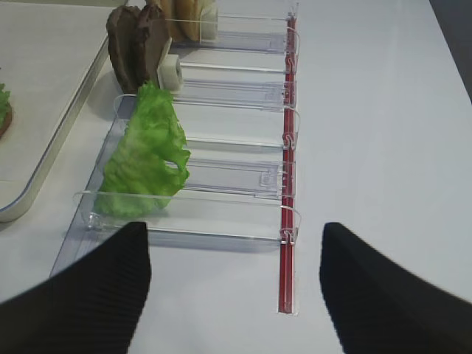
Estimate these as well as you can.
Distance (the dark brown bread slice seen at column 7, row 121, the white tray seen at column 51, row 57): 4.5 in
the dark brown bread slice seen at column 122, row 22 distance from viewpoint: 13.4 in
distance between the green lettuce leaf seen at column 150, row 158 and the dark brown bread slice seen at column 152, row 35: 5.2 in
